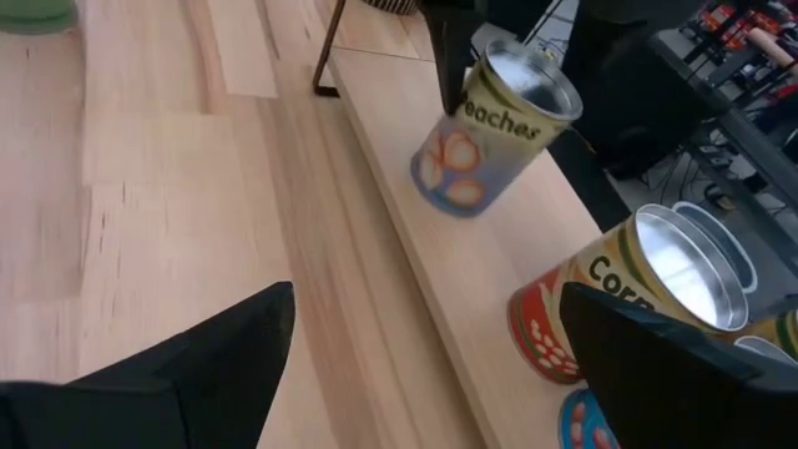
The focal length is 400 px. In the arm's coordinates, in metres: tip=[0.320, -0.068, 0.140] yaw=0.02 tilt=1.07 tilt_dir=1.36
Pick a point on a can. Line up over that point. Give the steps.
Can: pixel (519, 107)
Where the gripper would land: (306, 419)
Offset right in the picture ≈ 0.064 m
Offset up in the picture ≈ 0.131 m
Picture right, in the arm's axes = (cos(yaw), sin(yaw)) = (cos(0.02), sin(0.02)) = (1.000, 0.020)
Picture up, in the arm's axes = (-sin(yaw), cos(yaw)) = (-0.020, 1.000)
Move = offset right * picture right + offset up * picture up = 0.064 * (1.000, 0.020) + 0.131 * (-0.020, 1.000) = (0.061, 0.132) m
New position = tip + move = (0.320, -0.068) + (0.061, 0.132) = (0.381, 0.064) m
Length of the move = sqrt(0.061^2 + 0.132^2) = 0.145 m
Lined up before moving (within 0.02 m)? 0.145 >= 0.02, so no
